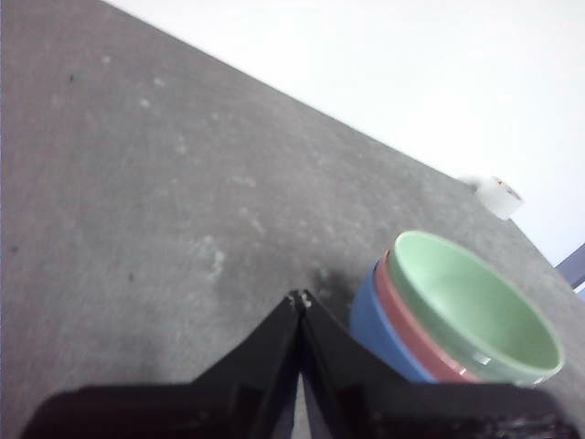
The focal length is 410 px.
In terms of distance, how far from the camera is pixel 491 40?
2.744ft

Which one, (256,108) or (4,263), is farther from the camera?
(256,108)

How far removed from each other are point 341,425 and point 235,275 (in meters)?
0.30

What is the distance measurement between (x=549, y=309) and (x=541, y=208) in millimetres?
594

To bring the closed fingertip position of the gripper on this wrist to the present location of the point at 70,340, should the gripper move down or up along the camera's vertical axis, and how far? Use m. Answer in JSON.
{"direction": "down", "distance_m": 0.044}

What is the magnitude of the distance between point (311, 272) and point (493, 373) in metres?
0.20

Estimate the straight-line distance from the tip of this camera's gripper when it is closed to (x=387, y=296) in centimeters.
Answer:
19.2

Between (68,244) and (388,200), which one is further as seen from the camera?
(388,200)

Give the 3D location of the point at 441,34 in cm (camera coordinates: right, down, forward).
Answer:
(27.3, -35.7, 80.2)

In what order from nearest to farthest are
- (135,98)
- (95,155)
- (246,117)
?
(95,155) < (135,98) < (246,117)

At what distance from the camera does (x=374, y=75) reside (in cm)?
82.9

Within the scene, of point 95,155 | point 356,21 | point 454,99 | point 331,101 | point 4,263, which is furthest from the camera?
point 454,99

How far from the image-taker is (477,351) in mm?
268

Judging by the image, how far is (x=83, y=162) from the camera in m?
0.36

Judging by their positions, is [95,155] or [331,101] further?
[331,101]

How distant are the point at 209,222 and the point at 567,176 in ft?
3.82

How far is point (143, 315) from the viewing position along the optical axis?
0.29 metres

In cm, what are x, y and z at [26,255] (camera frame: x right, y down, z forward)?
(-17.6, 2.3, 26.9)

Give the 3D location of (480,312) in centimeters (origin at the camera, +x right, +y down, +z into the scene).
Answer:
(17.1, 8.7, 39.5)

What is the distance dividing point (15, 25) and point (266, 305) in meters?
0.41

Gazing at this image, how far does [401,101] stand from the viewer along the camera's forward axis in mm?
886

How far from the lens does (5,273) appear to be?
25.3 cm

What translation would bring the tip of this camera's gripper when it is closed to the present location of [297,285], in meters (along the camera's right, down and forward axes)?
(-0.002, 0.037, 0.273)

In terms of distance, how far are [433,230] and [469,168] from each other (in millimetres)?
433

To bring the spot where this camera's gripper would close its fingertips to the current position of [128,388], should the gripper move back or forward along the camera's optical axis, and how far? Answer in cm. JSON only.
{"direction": "back", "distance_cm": 7.5}

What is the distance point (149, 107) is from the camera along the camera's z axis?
1.603ft

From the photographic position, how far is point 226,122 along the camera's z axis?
0.58m
